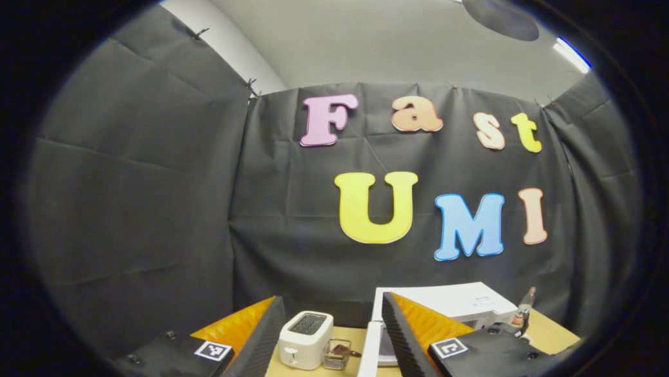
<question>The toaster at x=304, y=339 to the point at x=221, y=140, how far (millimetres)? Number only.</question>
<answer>978</answer>
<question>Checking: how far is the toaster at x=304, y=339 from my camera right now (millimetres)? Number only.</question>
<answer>421</answer>
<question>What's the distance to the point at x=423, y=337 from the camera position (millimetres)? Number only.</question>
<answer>74</answer>
